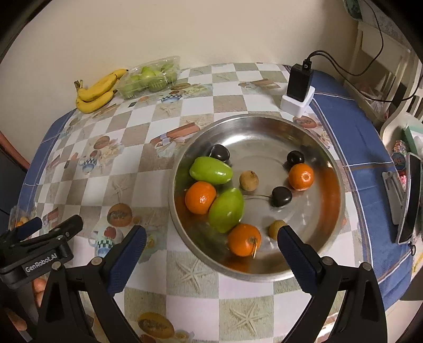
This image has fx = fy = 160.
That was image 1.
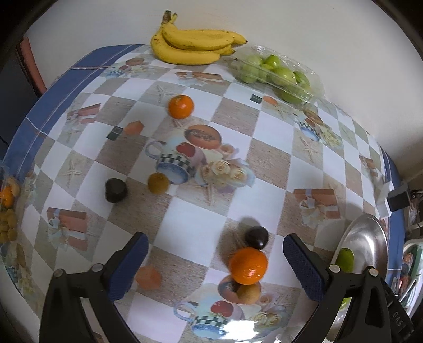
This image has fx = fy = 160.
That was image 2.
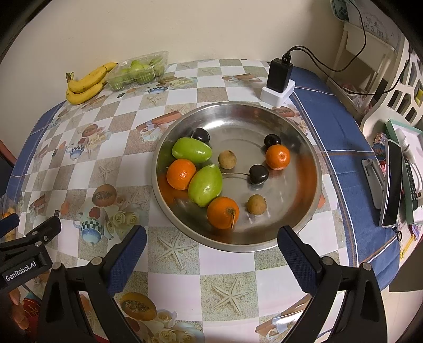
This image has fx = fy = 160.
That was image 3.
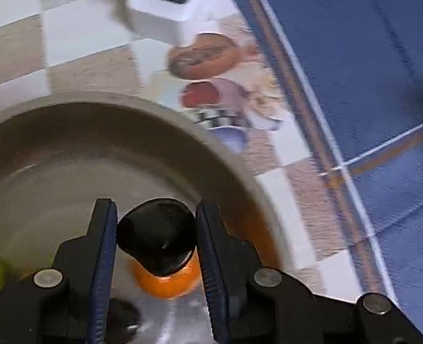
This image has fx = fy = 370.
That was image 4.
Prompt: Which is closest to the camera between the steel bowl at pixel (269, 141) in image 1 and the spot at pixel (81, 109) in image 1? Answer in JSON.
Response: {"value": "steel bowl at pixel (269, 141) in image 1"}

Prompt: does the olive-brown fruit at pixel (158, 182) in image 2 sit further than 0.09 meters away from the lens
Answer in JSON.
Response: {"value": true}

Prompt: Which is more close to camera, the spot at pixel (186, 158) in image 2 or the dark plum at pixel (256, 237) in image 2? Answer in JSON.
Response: {"value": "dark plum at pixel (256, 237) in image 2"}

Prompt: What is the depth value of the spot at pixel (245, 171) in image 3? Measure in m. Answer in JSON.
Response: {"value_m": 0.232}

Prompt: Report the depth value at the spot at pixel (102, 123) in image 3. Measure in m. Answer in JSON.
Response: {"value_m": 0.304}

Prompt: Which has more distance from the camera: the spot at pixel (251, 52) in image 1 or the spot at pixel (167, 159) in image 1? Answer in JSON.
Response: {"value": "spot at pixel (251, 52) in image 1"}

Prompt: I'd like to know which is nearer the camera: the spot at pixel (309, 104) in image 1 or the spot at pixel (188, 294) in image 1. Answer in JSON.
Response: {"value": "spot at pixel (188, 294) in image 1"}

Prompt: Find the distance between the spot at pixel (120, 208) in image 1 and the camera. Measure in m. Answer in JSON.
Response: {"value_m": 0.230}

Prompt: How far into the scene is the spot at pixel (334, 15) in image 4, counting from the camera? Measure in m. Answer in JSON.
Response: {"value_m": 0.260}

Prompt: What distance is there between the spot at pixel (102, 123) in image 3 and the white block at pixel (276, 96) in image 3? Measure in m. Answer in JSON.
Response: {"value_m": 0.393}

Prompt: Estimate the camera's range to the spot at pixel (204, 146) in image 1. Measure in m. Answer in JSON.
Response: {"value_m": 0.241}

